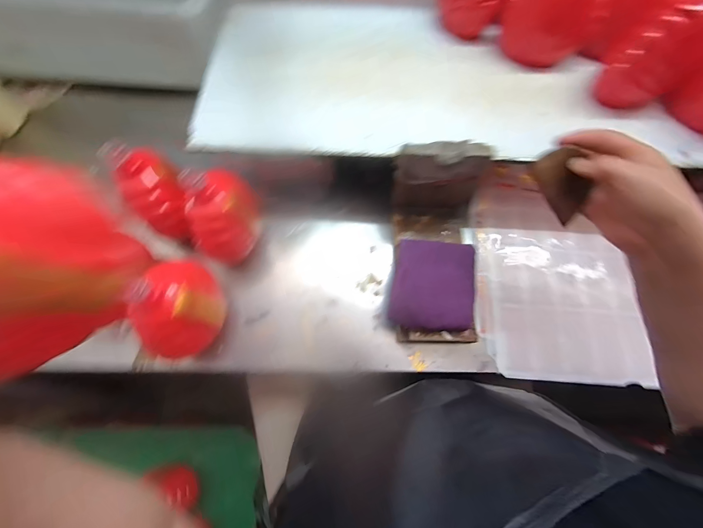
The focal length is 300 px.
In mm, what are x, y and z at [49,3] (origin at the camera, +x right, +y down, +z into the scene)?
(-589, -508, 582)

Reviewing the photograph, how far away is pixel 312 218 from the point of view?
537mm

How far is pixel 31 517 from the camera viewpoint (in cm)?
17.1

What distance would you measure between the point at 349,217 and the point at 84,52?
2.214 ft

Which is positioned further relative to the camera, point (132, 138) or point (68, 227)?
point (132, 138)

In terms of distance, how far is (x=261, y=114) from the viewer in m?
0.493

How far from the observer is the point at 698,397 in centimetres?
29.1

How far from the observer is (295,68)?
51.3 centimetres

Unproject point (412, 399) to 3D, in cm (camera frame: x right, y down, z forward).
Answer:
(6.6, 14.7, 32.3)

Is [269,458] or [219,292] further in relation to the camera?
[269,458]

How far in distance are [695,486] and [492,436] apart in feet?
0.413

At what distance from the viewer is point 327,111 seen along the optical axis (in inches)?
20.09

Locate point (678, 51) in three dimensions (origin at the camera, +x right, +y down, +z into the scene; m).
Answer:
(0.413, -0.267, 0.376)

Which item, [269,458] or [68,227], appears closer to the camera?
[68,227]

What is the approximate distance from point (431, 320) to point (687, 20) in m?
0.472

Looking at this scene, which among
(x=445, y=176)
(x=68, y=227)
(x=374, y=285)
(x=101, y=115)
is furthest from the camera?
(x=101, y=115)

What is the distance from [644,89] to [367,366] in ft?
1.902

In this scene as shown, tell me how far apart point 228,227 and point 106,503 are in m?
0.312

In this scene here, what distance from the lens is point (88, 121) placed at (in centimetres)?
66.8

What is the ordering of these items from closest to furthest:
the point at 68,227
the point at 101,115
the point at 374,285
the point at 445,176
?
the point at 68,227, the point at 445,176, the point at 374,285, the point at 101,115

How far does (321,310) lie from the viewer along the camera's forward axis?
476 millimetres

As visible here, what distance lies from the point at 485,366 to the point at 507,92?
16.72 inches

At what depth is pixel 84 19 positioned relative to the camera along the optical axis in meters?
0.617
